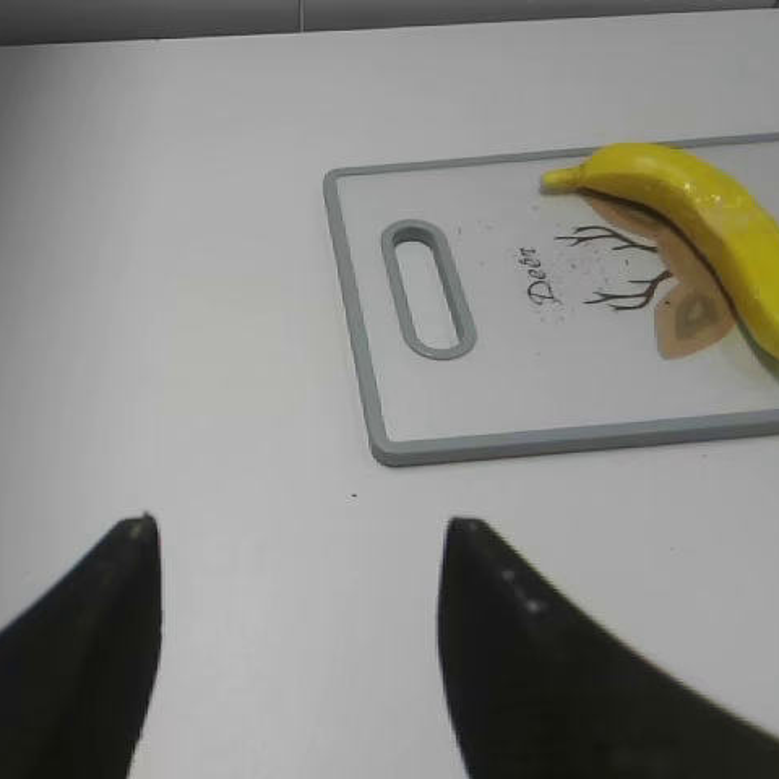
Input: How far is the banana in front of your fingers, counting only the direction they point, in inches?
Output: ~13 inches
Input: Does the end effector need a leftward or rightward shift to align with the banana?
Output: right
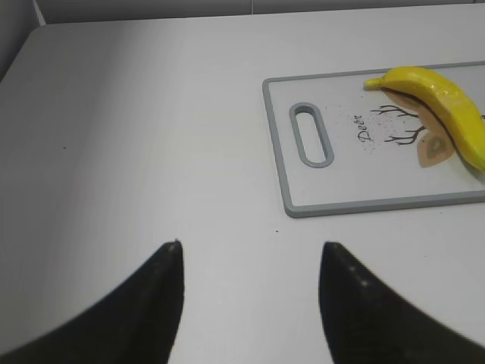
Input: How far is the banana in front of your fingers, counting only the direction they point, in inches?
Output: ~13 inches
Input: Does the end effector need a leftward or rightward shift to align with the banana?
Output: right
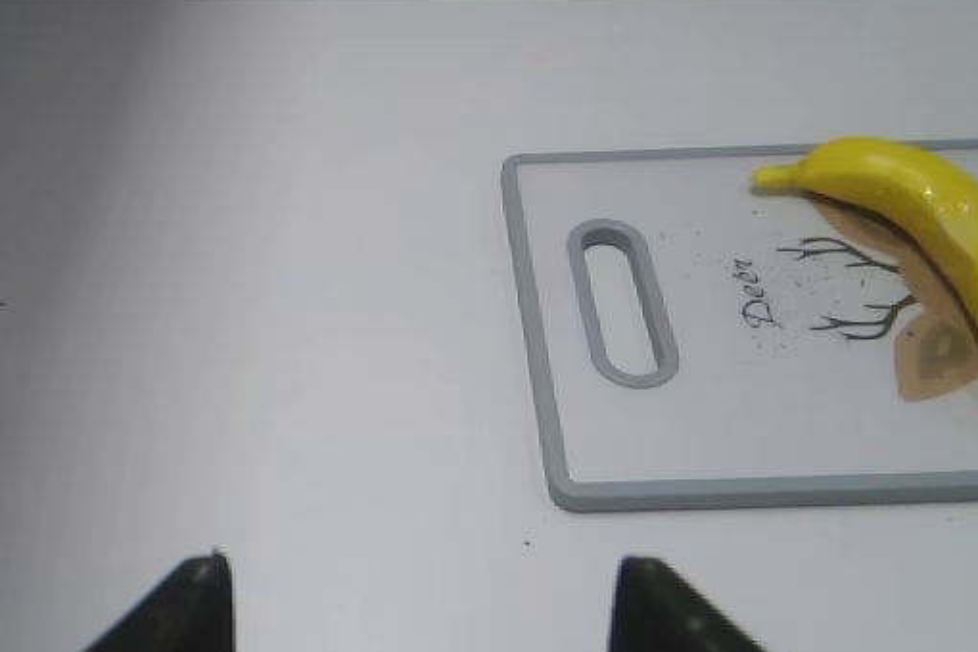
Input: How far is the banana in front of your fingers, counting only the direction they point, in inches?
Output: ~14 inches
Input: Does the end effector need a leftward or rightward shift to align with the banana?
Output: right
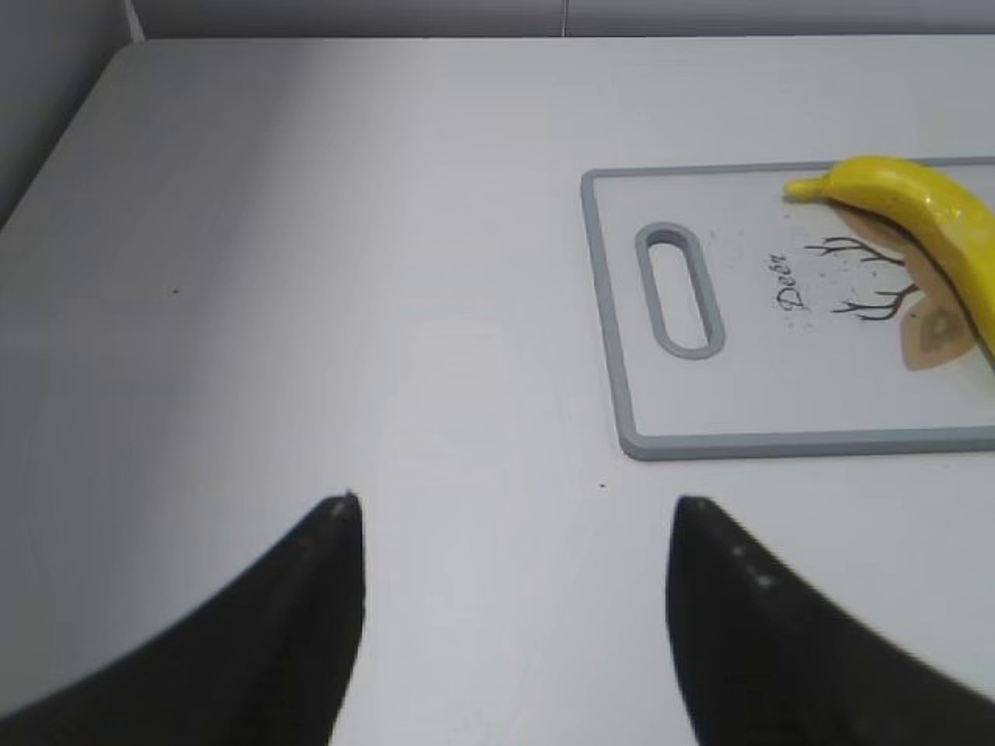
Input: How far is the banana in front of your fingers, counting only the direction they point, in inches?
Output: ~13 inches
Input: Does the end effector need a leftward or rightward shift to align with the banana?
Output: right
